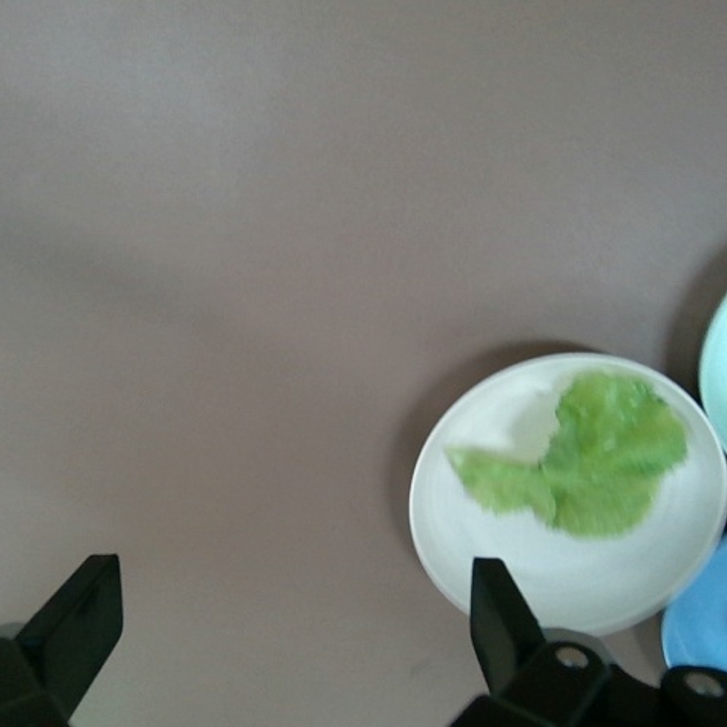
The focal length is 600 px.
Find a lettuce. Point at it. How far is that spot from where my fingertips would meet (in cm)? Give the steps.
Where the fingertips would meet: at (295, 590), depth ≈ 16.4 cm
Lettuce: at (592, 488), depth ≈ 42.7 cm
Forward = object depth − fingertip depth = 42.7 − 16.4 = 26.3 cm
Right of the fingertips ≈ 19.8 cm
Down from the fingertips ≈ 2.6 cm
Total distance = √(forward² + right² + down²) = √(26.3² + 19.8² + 2.6²) = 33.0 cm
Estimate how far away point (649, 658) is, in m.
0.477
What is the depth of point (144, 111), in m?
0.402
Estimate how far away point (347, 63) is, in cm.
38.8
